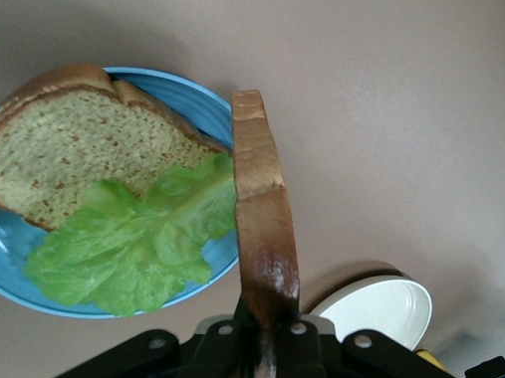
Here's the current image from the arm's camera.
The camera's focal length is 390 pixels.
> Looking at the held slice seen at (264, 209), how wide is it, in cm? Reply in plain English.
To grasp the held slice seen at (264, 209), the gripper must open about 1.7 cm.
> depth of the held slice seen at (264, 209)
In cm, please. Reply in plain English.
The distance from the camera to the held slice seen at (264, 209) is 12.3 cm.
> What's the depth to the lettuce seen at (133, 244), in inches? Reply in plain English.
From the lens, the lettuce seen at (133, 244) is about 10.5 in away.
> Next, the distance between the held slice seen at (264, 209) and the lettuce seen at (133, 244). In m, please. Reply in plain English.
The Euclidean distance from the held slice seen at (264, 209) to the lettuce seen at (133, 244) measures 0.183 m.
